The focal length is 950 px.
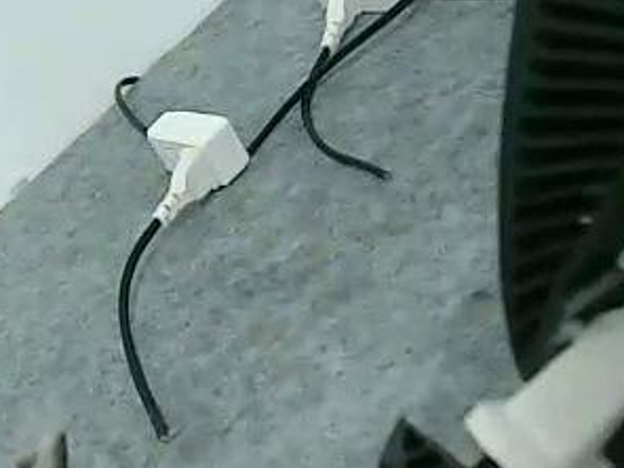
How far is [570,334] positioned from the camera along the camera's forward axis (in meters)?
0.13

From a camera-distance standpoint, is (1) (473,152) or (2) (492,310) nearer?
(2) (492,310)

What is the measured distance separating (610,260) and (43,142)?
0.45 m

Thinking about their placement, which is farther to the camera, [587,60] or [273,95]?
[273,95]

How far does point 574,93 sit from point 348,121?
1.041 feet

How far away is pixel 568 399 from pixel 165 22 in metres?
0.48

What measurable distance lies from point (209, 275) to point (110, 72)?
0.21m

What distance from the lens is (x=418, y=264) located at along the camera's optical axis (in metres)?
0.35

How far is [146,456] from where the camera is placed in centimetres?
33.8

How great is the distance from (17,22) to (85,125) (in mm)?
72

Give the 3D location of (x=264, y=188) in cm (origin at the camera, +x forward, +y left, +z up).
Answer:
(42.0, 2.1, 2.0)

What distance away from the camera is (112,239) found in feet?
1.46

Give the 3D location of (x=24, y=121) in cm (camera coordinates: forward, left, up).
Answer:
(52.2, 16.1, 6.4)

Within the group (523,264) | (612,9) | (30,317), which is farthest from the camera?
(30,317)

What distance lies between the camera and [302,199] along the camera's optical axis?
0.40 metres

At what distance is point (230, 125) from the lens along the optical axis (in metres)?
0.43

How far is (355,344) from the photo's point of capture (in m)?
0.34

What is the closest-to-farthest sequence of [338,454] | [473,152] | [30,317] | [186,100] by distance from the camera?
1. [338,454]
2. [473,152]
3. [30,317]
4. [186,100]

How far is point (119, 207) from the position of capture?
46.2 cm

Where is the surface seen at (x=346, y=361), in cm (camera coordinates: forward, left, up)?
(33.2, -1.2, -4.4)

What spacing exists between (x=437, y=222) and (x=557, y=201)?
24.1 centimetres

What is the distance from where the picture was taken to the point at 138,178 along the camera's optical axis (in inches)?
18.60
